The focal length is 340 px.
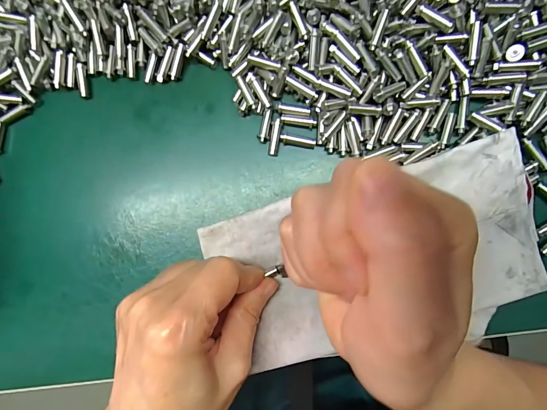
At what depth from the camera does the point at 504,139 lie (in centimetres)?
17.9

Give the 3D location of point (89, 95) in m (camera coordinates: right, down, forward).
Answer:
(-0.117, -0.070, 0.218)

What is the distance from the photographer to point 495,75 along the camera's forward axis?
18.4 centimetres

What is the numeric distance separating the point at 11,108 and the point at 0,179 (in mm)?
46

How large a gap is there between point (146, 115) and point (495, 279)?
0.228 metres

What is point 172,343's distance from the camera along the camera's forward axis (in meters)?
0.138

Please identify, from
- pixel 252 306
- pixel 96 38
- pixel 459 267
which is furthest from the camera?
pixel 96 38

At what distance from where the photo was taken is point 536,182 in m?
0.186

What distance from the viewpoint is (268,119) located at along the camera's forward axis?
7.97 inches

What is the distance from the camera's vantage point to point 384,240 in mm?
87

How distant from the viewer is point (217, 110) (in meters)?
0.211

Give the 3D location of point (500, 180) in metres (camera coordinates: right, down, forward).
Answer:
(0.121, -0.013, 0.182)

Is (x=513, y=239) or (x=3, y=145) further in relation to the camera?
(x=3, y=145)

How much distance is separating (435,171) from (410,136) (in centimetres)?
2.5

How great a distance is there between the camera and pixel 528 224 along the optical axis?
0.598 ft

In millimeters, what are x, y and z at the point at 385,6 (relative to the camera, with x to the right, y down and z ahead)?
(59, -105, 180)

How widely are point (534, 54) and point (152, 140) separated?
0.225 m

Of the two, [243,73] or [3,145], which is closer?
[243,73]

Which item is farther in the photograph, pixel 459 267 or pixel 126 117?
pixel 126 117

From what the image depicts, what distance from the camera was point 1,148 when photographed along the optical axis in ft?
0.732

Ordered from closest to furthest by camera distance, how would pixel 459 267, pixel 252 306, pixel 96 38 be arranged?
1. pixel 459 267
2. pixel 252 306
3. pixel 96 38

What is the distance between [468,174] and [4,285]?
0.292 meters
